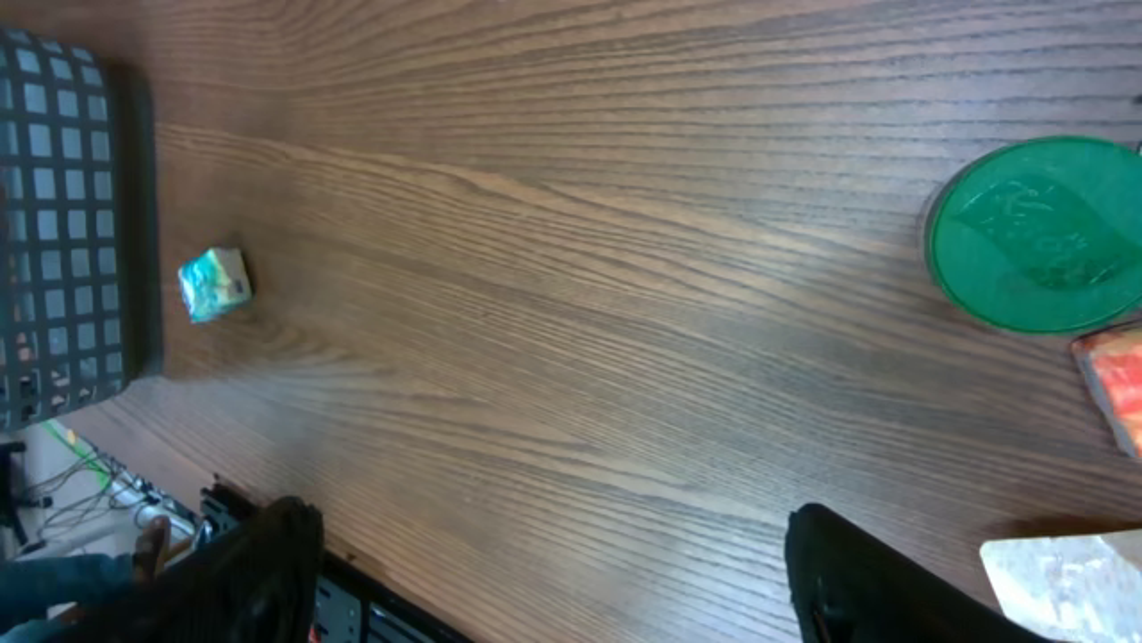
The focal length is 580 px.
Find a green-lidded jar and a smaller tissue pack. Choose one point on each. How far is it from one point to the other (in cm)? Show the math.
Green-lidded jar: at (1032, 225), depth ≈ 19.0 cm
Smaller tissue pack: at (211, 277), depth ≈ 52.5 cm
Offset across the image ≈ 47.9 cm
Depth offset = 52.5 − 19.0 = 33.5 cm
Total distance = √(offset across the image² + depth offset²) = √(47.9² + 33.5²) = 58.5 cm
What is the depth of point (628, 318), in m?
0.36
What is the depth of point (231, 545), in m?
0.08
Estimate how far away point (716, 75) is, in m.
0.31
